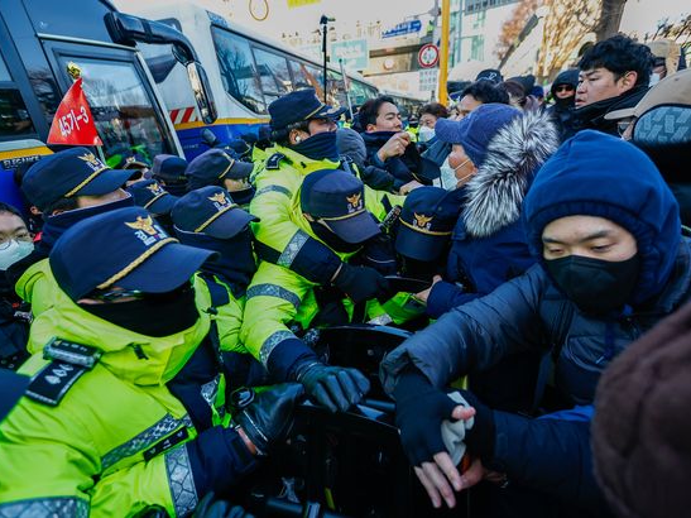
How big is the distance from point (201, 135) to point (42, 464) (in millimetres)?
6547

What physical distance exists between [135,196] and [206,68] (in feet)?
13.1

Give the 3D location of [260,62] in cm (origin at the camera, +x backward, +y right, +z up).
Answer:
(-783, -183, 425)

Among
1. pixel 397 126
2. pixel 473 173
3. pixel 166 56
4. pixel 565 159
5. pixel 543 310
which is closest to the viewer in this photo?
pixel 565 159

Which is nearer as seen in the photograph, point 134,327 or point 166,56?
point 134,327

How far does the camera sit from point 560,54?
51.9 feet

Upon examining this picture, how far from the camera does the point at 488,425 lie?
1.06 meters

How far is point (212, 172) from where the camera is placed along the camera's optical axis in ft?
11.0

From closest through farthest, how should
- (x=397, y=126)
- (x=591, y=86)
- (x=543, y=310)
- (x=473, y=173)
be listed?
(x=543, y=310), (x=473, y=173), (x=591, y=86), (x=397, y=126)

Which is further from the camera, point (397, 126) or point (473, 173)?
point (397, 126)

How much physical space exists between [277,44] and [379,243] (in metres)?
8.06

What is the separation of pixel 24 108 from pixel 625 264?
14.6ft

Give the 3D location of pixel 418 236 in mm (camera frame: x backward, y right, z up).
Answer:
(-2037, 410, 123)

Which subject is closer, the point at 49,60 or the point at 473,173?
the point at 473,173

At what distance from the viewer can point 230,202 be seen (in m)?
2.31

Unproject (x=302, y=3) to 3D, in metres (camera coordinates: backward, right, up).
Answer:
(-14.40, -1.71, 10.17)

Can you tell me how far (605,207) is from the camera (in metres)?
1.05

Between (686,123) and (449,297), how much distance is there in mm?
1089

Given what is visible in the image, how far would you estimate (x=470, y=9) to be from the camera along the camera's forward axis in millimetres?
30769

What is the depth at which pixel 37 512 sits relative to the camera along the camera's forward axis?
0.86m

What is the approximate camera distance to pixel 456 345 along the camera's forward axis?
4.46 ft

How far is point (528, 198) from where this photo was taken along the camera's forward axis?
4.05 ft

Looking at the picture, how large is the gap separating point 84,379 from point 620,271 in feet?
5.49
